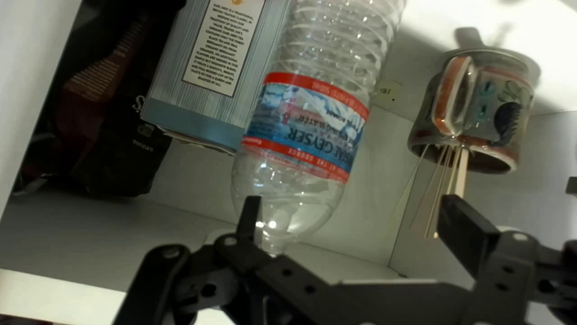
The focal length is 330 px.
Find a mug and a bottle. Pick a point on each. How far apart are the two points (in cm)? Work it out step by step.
Mug: at (504, 103), depth: about 23.0 cm
Bottle: at (310, 122), depth: about 15.8 cm
Gap across the image: about 14.1 cm
Depth gap = 23.0 - 15.8 = 7.2 cm
Total distance = sqrt(gap across the image^2 + depth gap^2) = sqrt(14.1^2 + 7.2^2) = 15.8 cm
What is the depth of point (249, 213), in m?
0.136
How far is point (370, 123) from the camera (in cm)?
44.8
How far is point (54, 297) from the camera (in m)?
0.145
